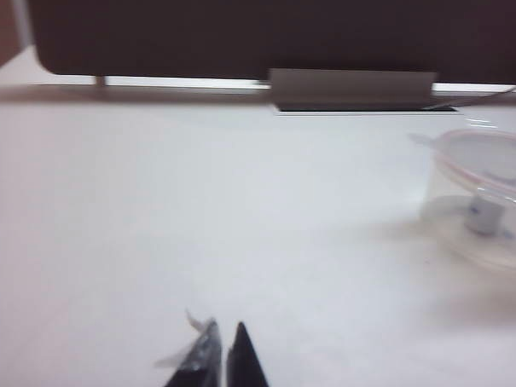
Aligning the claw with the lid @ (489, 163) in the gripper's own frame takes 25.6 cm to the right and 11.2 cm down.
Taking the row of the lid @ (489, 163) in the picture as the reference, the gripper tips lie below it.
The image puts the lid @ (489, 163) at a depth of 43.5 cm.
